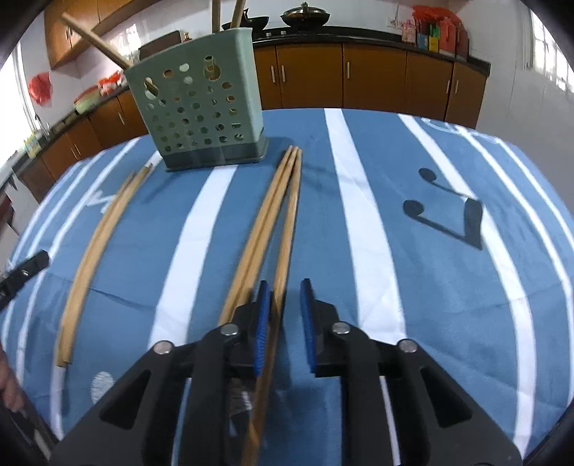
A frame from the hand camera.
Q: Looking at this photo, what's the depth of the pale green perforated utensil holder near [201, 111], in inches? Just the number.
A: 7.1
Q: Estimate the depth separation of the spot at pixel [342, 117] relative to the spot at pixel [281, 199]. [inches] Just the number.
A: 4.5
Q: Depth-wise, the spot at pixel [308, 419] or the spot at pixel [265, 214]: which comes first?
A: spot at pixel [308, 419]
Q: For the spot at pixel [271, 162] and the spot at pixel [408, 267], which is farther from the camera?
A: spot at pixel [271, 162]
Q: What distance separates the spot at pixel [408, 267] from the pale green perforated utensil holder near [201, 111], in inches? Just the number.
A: 8.8
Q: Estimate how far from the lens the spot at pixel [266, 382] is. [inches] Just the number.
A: 3.8
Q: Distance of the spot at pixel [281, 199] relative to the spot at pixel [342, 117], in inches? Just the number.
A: 8.3
